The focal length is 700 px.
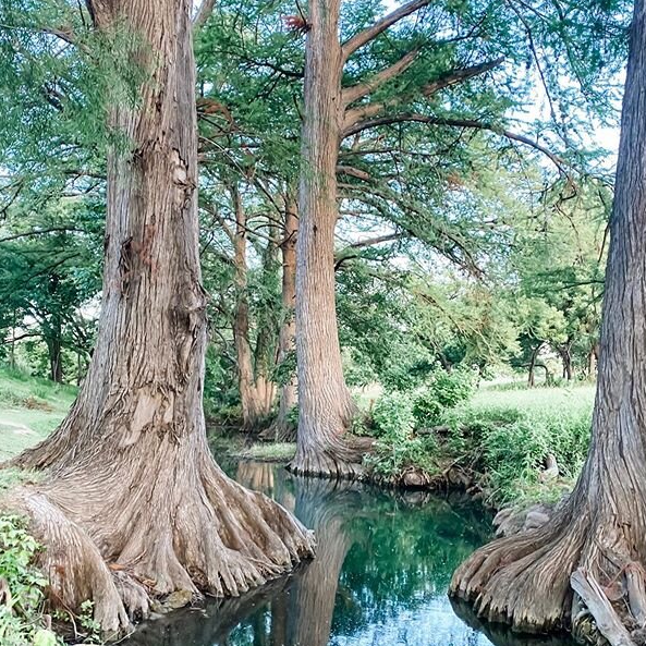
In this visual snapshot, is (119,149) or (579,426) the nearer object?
(119,149)

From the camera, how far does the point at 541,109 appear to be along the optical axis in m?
11.6

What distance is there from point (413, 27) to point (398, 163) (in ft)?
9.20

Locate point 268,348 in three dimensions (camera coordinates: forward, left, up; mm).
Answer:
(19829, 1549, -713)

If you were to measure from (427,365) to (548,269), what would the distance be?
7.39 m

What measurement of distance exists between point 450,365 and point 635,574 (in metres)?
15.9

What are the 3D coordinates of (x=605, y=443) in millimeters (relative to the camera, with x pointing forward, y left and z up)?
(5296, -2151, -922)

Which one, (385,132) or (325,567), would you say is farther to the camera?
(385,132)

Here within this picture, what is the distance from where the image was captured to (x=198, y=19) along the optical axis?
28.7 ft

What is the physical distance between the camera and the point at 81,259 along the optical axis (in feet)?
54.5

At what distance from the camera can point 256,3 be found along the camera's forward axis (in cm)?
1162

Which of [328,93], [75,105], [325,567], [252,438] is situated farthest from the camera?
[252,438]

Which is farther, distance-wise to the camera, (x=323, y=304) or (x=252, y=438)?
(x=252, y=438)

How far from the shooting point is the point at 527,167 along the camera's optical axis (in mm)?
12893

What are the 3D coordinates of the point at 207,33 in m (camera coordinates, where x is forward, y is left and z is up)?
(11.11, 1.83, 4.60)

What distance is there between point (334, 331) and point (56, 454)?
25.4 feet

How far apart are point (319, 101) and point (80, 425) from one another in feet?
27.8

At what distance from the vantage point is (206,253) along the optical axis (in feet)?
59.6

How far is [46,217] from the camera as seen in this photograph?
18.1 m

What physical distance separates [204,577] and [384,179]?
10.7 m

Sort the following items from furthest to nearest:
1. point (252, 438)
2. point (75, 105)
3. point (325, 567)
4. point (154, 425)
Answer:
1. point (252, 438)
2. point (325, 567)
3. point (154, 425)
4. point (75, 105)

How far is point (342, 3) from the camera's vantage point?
13552mm

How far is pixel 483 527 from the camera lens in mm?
8923
